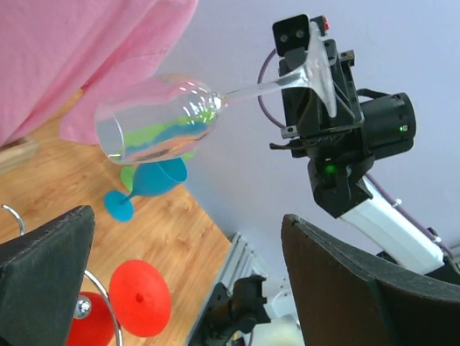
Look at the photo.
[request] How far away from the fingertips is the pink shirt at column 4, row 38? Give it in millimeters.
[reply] ~438 mm
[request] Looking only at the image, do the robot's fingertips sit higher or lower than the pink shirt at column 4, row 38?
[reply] lower
